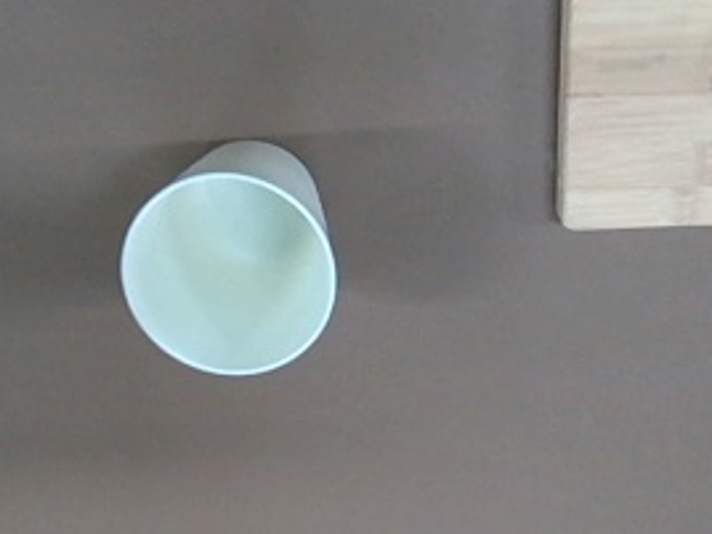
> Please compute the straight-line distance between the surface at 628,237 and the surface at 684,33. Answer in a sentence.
The surface at 628,237 and the surface at 684,33 sit about 8.7 centimetres from each other.
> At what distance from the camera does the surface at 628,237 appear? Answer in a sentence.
The surface at 628,237 sits 44.0 centimetres from the camera.
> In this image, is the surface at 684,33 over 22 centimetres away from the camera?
yes
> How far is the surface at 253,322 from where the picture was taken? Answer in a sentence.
In camera coordinates, the surface at 253,322 has a depth of 40.3 centimetres.
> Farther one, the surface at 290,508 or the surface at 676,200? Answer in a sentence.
Between the surface at 676,200 and the surface at 290,508, the one that lies farther from the camera is the surface at 290,508.
